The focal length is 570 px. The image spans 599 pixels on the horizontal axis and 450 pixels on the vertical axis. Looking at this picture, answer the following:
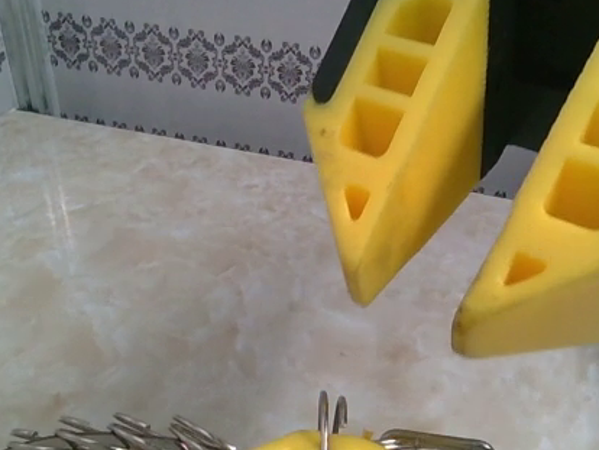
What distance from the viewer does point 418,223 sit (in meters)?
0.118

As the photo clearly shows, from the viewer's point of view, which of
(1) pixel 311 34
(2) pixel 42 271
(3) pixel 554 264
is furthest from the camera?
(1) pixel 311 34

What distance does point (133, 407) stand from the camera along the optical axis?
1.090 feet

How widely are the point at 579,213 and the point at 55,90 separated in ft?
2.683

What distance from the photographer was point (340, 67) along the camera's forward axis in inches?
4.43

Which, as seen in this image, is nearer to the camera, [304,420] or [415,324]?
[304,420]

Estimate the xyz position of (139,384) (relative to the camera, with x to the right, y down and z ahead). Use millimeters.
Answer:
(-98, 98, 348)

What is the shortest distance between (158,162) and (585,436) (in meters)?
0.478

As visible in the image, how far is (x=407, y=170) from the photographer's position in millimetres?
103

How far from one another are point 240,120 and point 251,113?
18mm

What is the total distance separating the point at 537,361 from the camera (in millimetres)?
379

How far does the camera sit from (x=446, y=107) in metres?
0.110

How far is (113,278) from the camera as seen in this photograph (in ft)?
1.443

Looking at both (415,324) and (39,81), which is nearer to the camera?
(415,324)

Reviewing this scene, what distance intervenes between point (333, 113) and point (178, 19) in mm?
645

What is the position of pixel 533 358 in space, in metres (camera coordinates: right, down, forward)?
(0.162, 0.092, 0.382)

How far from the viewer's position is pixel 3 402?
13.02 inches
